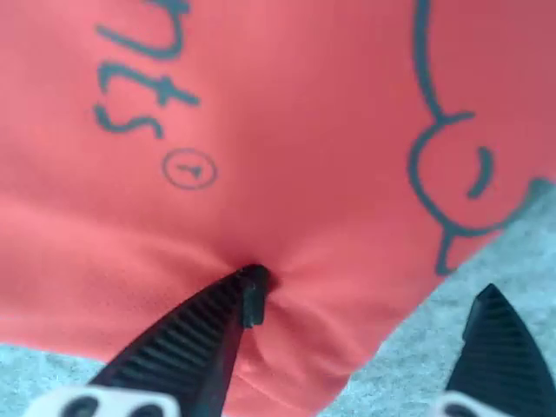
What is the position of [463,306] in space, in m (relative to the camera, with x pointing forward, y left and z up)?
(0.130, -0.058, -0.032)

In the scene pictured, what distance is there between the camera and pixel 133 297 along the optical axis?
0.439 feet

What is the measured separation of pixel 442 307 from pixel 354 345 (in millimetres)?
32

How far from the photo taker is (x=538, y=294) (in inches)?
4.95

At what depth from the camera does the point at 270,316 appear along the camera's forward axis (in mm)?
134

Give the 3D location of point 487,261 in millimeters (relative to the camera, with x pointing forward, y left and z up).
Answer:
(118, -61, -16)

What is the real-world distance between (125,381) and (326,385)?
0.09 meters

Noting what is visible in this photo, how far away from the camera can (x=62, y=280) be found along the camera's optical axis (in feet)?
0.43

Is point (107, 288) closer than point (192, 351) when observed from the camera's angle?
No

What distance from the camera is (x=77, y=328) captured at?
140 mm

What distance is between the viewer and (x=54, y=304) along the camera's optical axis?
135mm

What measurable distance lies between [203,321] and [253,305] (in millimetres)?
20

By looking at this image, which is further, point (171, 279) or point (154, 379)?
point (171, 279)

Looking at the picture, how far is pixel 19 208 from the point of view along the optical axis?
11.8 centimetres

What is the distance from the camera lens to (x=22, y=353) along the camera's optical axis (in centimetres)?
15.7

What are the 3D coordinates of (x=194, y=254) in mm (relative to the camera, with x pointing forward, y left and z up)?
(127, 30, -15)

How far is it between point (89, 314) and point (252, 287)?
0.06 metres

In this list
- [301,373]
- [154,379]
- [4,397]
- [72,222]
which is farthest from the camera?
[4,397]

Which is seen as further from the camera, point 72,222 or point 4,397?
point 4,397

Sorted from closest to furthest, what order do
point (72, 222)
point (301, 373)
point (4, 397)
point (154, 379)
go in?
point (154, 379), point (72, 222), point (301, 373), point (4, 397)

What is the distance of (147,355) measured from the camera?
0.09m

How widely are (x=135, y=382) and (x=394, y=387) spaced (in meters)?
0.12

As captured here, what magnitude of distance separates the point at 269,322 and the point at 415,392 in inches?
3.23
